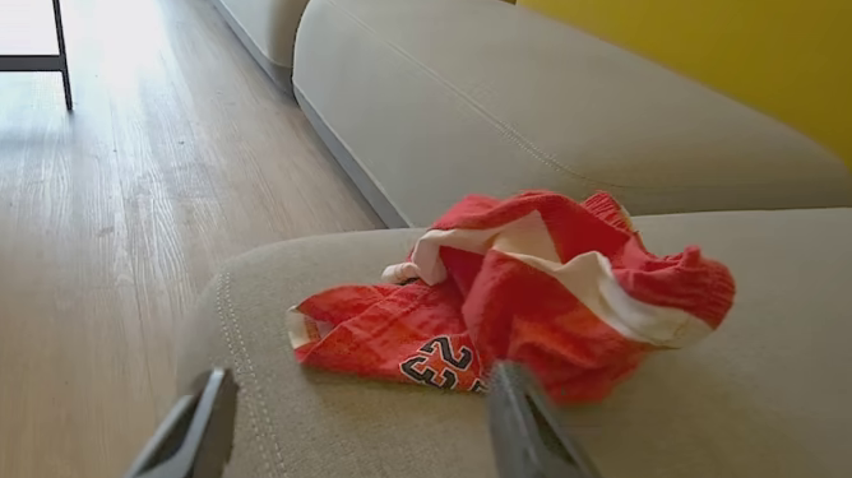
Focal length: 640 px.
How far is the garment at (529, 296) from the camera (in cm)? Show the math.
Actual span ≈ 21.0 cm
Edge pixels: (325, 291), (733, 301)
Apparent span = √((733 − 325)² + (301 − 291)²) = 408 px
Distance = focal length × actual span ÷ apparent span = 640 × 21.0 ÷ 408 = 32.9 cm
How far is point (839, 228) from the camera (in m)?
0.598
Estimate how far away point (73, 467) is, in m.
0.706
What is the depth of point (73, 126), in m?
1.469
